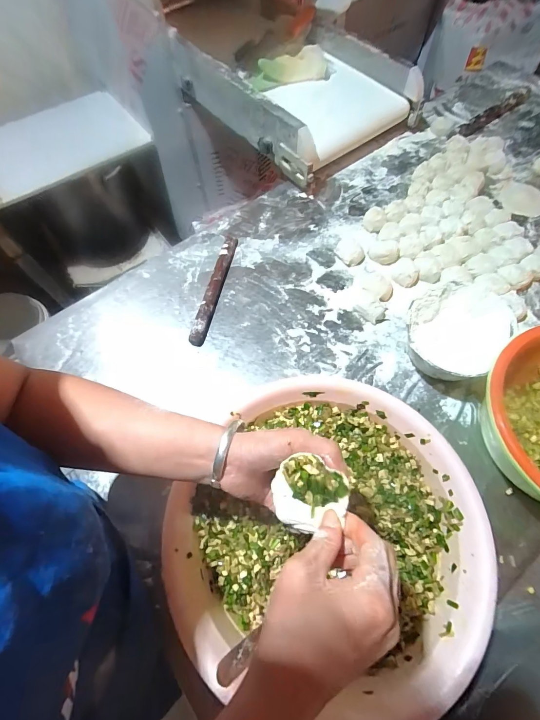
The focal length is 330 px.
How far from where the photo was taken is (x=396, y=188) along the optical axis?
761 millimetres

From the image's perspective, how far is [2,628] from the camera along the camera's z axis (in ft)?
0.54

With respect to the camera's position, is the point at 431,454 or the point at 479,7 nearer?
the point at 431,454

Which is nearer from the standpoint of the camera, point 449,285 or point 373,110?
point 449,285

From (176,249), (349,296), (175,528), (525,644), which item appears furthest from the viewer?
(176,249)

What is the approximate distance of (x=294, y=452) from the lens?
28.3 cm

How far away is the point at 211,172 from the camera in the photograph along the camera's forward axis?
1.18 meters

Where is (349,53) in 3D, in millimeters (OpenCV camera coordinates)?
(192, -743, 810)

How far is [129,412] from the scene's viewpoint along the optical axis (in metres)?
0.30

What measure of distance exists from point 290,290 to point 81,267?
98.4cm

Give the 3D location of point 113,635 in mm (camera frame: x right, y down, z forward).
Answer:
(-156, 274, 332)

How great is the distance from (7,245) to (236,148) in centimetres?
78.4

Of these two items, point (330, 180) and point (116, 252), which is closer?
point (330, 180)

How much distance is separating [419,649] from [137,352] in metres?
0.57

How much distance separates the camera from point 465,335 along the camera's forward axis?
1.698 feet

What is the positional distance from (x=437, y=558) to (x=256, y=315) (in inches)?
18.12

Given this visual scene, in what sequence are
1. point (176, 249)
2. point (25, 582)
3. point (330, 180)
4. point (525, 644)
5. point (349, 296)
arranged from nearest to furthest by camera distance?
point (25, 582)
point (525, 644)
point (349, 296)
point (176, 249)
point (330, 180)

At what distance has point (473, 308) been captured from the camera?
53.1 cm

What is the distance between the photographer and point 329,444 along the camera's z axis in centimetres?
28.3

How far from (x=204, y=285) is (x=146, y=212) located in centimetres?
85.9

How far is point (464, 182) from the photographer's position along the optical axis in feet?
2.38

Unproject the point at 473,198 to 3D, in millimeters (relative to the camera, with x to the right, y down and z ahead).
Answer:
(429, -340, 704)

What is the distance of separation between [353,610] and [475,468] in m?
0.41
